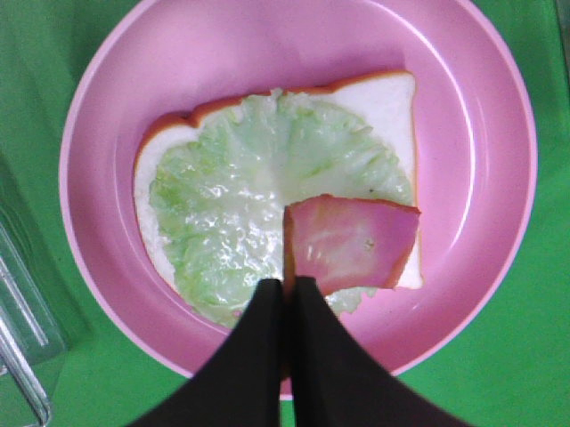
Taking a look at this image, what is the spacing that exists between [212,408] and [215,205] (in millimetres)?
136

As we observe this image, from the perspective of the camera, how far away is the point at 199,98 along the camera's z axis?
0.20 m

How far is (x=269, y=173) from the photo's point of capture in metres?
0.19

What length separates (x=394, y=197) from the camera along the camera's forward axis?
0.20 meters

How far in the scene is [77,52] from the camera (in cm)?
19.6

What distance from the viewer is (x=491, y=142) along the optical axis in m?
0.21

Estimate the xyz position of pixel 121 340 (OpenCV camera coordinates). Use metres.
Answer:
(-0.086, 0.078, 0.235)

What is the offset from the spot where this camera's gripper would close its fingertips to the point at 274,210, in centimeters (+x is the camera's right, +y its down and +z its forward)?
(-0.4, -2.4, 7.6)

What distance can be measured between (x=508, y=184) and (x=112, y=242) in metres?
0.19

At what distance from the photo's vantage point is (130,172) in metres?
0.20

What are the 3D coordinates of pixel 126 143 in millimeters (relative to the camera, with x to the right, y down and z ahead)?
(-70, -23, 199)

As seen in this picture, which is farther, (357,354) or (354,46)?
(354,46)

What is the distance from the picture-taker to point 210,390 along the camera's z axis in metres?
0.07

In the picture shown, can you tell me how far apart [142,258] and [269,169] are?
0.08 metres

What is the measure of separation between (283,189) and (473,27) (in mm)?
105

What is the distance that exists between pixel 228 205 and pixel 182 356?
3.06 inches

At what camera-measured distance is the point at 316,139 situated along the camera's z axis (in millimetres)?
191

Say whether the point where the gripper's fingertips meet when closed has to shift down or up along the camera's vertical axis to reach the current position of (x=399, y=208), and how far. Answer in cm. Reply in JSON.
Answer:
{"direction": "up", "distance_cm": 2.5}

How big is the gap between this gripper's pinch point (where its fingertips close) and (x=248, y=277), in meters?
0.09

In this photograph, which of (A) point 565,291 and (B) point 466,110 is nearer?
(B) point 466,110

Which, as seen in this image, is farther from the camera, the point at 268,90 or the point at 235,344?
the point at 268,90

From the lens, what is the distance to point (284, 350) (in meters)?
0.11

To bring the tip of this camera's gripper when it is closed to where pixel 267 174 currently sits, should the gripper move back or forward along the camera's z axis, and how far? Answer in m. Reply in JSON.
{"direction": "forward", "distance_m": 0.072}

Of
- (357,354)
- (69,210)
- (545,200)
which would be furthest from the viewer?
(545,200)

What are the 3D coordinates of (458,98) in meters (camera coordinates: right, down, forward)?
(0.083, -0.045, 0.209)

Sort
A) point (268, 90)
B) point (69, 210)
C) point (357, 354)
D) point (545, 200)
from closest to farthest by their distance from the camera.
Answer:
1. point (357, 354)
2. point (69, 210)
3. point (268, 90)
4. point (545, 200)
